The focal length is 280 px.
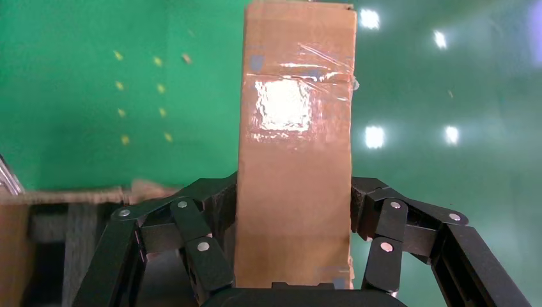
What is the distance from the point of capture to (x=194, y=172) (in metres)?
0.517

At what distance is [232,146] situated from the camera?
54.6 centimetres

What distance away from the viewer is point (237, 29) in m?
0.574

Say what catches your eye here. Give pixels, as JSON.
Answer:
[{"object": "taped box", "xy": [294, 147]}]
